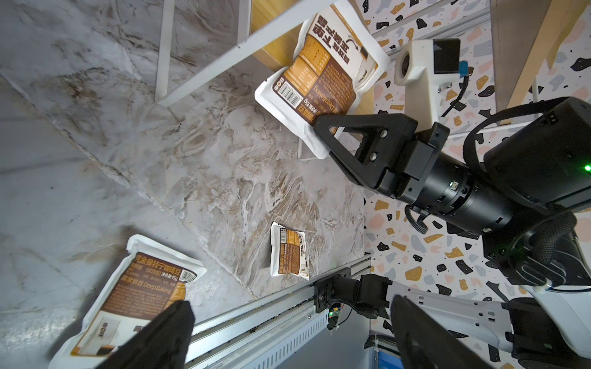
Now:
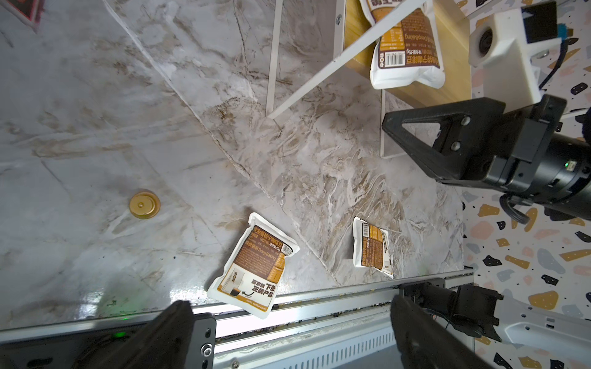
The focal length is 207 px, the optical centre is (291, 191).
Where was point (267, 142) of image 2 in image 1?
[159, 137]
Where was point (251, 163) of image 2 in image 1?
[131, 166]
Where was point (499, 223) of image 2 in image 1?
[388, 216]
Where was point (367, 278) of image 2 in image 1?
[285, 283]
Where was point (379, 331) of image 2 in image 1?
[296, 332]
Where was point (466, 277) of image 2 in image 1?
[366, 262]
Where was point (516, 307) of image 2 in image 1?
[399, 288]
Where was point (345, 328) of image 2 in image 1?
[262, 341]
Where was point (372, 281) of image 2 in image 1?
[290, 285]
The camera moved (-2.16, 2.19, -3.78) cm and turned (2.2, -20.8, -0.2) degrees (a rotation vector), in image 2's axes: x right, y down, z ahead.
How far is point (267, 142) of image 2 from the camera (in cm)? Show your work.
In image 1: (159, 137)
Lens distortion: small
With the camera's turn undone = (159, 137) rotated by (-2.2, 20.8, 0.2) degrees = (249, 152)
Parallax in x = 249 − 267 = -18 px
Pixels from centre = 249 − 291 = -42 px
Depth = (focal length × move right − pixels from centre × move ahead) ÷ parallax = (207 × (-2.16) − (-42) × (-3.78)) ÷ (-18) = (-447.12 − 158.76) ÷ (-18) = -605.88 ÷ (-18) = 33.7 cm
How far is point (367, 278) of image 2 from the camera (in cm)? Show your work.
In image 1: (285, 283)
Lens distortion: small, but non-square pixels can throw off triangulation
Estimated depth ≈ 43.0 cm
